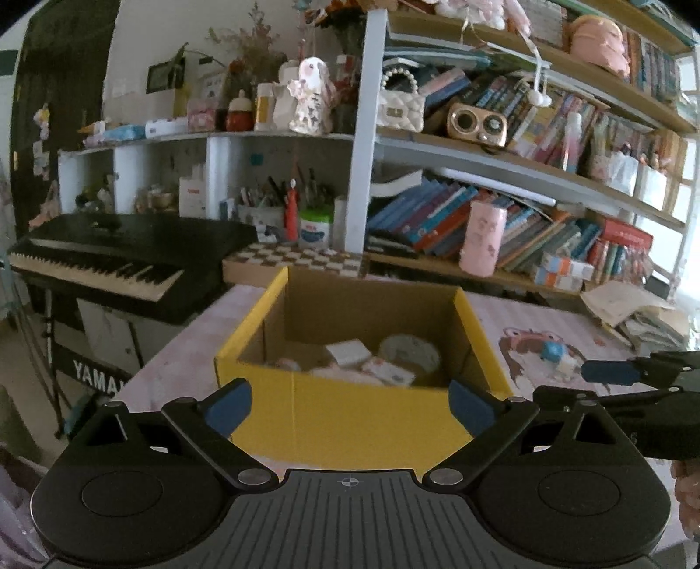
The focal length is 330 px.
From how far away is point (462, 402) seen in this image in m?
0.12

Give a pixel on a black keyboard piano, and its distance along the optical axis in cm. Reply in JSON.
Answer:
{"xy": [109, 258], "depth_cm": 63.0}

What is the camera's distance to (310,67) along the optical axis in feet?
1.79

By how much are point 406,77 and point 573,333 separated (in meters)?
0.66

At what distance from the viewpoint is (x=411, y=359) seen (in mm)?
425

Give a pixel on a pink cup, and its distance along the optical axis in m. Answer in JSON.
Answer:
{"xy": [483, 241], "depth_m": 0.674}

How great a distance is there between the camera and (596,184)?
578mm

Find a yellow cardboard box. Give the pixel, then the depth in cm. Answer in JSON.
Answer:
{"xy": [350, 415], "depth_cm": 24.4}

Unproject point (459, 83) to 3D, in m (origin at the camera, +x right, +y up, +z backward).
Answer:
(0.243, 0.496, -0.595)

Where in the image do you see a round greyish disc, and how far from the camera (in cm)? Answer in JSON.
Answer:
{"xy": [409, 352], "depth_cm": 43.1}

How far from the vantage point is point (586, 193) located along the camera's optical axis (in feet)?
2.27

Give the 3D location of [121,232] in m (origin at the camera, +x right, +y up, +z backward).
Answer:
(-0.622, 0.186, -0.708)

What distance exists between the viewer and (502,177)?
0.78 meters

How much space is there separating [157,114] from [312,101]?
0.69 metres

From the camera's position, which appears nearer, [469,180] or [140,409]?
[140,409]

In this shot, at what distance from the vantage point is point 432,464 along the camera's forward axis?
10.65 inches

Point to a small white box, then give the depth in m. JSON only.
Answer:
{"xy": [347, 352], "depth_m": 0.414}

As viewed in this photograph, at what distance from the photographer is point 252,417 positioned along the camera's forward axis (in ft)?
0.84

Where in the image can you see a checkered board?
(297, 260)

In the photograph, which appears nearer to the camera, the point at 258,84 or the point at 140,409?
the point at 140,409

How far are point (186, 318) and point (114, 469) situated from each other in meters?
0.53

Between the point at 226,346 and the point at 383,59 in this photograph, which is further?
the point at 383,59

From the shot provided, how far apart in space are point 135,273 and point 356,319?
491mm
